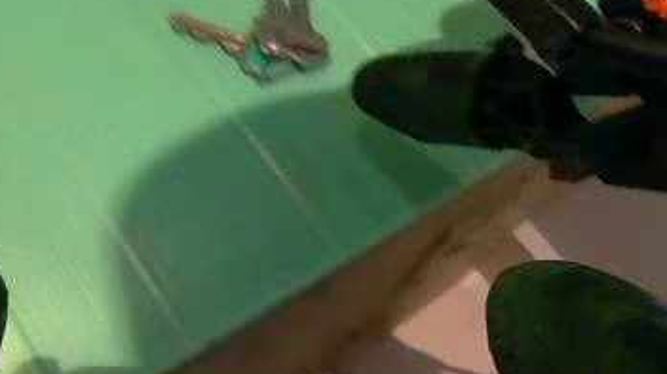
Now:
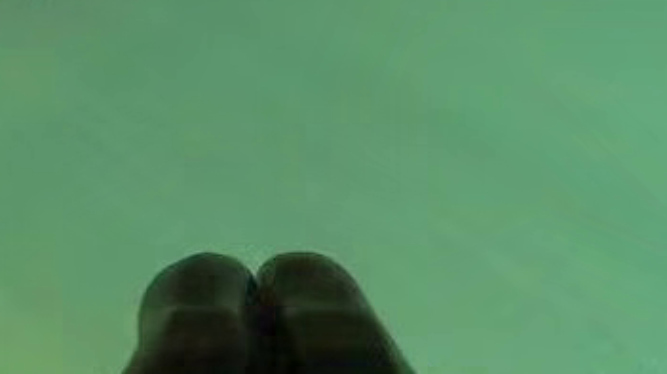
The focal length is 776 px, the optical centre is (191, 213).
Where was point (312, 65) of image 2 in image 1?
out of view
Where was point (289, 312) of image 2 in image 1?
on the gripper
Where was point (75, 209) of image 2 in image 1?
out of view
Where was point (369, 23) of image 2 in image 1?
out of view
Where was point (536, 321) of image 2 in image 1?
out of view
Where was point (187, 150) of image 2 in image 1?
out of view
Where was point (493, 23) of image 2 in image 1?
out of view
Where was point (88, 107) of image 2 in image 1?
out of view
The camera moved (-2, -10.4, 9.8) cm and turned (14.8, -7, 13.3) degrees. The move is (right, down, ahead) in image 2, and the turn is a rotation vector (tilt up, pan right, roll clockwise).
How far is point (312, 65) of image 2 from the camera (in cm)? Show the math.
In image 1: out of view, so can't triangulate
Depth by eye: about 33.9 cm
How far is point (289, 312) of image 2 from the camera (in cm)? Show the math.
In image 1: it moves with the camera, so can't triangulate
Depth by eye: about 8.1 cm
